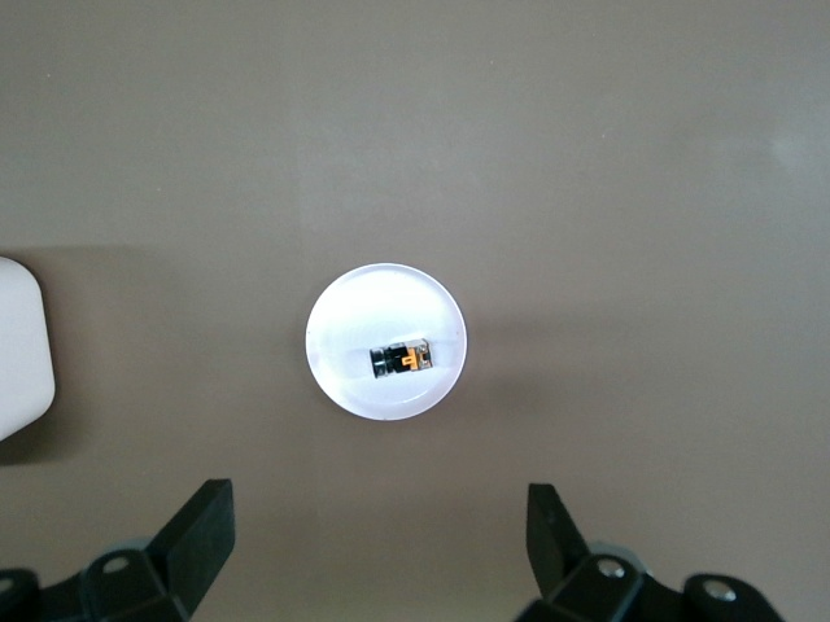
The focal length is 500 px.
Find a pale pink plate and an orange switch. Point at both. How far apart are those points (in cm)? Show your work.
Pale pink plate: pixel (349, 318), depth ≈ 59.0 cm
Orange switch: pixel (400, 357), depth ≈ 56.5 cm
Offset across the image ≈ 7.4 cm
Depth offset = 59.0 − 56.5 = 2.5 cm
Total distance = √(offset across the image² + depth offset²) = √(7.4² + 2.5²) = 7.8 cm
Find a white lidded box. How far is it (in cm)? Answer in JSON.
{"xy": [20, 344], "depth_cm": 52.3}
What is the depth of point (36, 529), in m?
0.623
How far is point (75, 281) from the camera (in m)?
0.578
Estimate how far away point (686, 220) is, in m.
0.581
